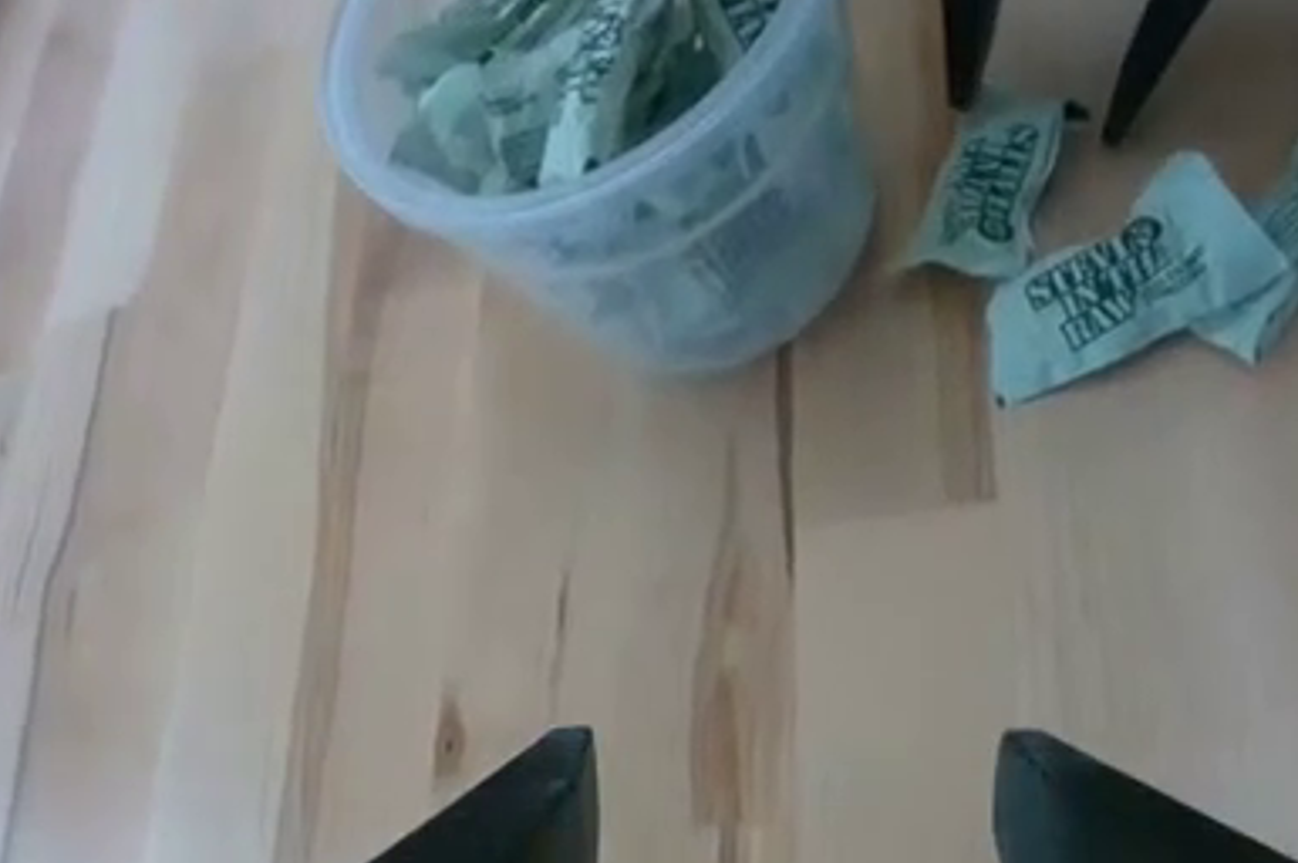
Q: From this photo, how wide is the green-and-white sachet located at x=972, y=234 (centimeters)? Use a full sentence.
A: Side to side, the width of the green-and-white sachet located at x=972, y=234 is about 2.2 centimeters.
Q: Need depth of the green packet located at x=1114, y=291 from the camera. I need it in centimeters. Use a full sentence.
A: The z-distance from the camera to the green packet located at x=1114, y=291 is 21.9 centimeters.
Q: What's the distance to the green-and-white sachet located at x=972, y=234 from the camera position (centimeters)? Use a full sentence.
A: In this image, the depth of the green-and-white sachet located at x=972, y=234 is roughly 23.8 centimeters.
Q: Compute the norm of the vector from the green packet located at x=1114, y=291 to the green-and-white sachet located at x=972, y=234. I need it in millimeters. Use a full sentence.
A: The straight-line distance between the green packet located at x=1114, y=291 and the green-and-white sachet located at x=972, y=234 is 35 millimeters.
